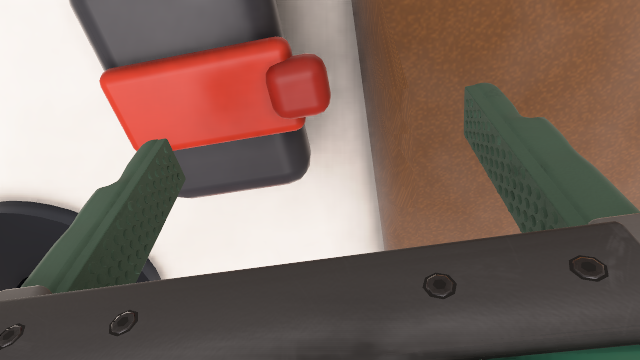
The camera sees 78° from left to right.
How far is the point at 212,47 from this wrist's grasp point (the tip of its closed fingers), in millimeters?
68

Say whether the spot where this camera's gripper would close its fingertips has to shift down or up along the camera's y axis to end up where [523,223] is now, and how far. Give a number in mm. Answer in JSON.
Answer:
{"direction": "down", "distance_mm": 28}

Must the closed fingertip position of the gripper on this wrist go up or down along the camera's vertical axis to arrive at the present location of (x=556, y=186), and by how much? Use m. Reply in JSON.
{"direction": "down", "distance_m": 0.018}

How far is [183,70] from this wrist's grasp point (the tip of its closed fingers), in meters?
0.070

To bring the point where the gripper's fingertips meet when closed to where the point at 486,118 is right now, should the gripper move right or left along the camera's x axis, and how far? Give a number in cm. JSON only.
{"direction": "right", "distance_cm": 5.3}

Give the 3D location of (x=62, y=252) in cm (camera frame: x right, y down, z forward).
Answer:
(-6.7, 1.9, 10.4)

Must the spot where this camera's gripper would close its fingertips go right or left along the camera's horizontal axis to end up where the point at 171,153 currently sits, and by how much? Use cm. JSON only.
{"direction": "left", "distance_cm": 5.5}

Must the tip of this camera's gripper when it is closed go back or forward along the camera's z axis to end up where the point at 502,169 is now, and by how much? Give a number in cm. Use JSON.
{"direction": "back", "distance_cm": 3.9}

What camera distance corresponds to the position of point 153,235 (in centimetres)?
13.3

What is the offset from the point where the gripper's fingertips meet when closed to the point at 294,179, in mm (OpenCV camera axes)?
(-12, 17, 73)

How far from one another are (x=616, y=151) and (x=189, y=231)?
11.39 inches

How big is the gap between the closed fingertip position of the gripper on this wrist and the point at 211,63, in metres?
0.060

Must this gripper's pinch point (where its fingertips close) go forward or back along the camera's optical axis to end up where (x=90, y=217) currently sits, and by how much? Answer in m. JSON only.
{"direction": "back", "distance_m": 0.036}

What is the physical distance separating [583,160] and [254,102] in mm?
132

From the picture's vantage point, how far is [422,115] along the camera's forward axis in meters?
0.206

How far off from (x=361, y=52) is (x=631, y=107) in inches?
5.53

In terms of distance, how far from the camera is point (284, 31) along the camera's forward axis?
0.226 metres

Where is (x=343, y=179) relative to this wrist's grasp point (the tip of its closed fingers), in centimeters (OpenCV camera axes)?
(1.9, 1.6, 13.4)

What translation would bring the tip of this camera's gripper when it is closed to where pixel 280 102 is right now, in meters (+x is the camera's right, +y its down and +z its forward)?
(-0.015, -0.018, 0.025)

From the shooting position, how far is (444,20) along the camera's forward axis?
0.179 metres
